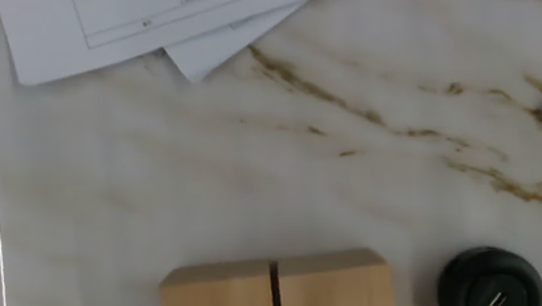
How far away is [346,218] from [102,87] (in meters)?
0.173

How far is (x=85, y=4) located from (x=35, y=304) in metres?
0.188

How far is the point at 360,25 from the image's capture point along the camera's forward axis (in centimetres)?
38.0

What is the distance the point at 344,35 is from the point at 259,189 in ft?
0.362

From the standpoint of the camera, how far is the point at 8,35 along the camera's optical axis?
1.234 feet

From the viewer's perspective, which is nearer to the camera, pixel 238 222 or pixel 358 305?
pixel 358 305

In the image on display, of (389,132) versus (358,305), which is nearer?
(358,305)

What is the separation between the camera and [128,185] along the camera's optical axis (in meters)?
0.375

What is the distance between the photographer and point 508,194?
1.235 feet

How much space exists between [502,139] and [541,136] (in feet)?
0.079

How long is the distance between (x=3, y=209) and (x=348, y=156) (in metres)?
0.218

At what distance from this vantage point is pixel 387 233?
375 millimetres

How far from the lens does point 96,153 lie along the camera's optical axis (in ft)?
1.231

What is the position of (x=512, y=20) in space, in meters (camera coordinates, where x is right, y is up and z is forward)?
(0.151, 0.082, 0.380)

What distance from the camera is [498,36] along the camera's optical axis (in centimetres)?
38.0

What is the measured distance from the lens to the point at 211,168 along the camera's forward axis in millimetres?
376

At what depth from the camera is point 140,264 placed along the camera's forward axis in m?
0.372

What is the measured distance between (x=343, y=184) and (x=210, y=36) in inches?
4.87

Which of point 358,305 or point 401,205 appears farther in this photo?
point 401,205

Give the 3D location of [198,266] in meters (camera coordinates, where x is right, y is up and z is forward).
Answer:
(-0.045, -0.071, 0.371)

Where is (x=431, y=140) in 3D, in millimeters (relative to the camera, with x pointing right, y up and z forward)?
(100, 8, 378)
